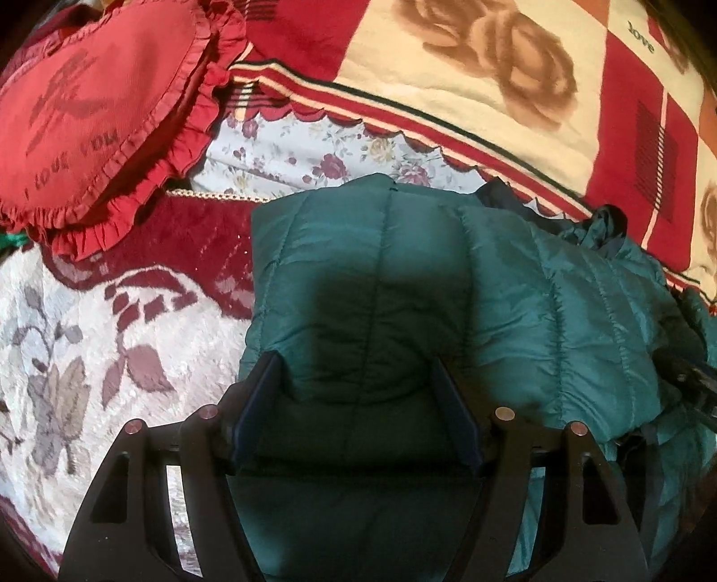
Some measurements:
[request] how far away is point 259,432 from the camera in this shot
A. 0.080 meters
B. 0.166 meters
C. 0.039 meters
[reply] A
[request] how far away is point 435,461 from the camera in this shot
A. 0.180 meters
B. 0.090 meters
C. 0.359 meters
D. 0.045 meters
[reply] B
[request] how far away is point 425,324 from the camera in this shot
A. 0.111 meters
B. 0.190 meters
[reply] A
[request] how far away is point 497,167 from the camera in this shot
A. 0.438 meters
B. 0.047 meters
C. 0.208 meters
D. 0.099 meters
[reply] C
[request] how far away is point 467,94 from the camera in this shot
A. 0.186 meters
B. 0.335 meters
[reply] A
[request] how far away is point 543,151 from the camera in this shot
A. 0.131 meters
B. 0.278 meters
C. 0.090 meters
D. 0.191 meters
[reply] D
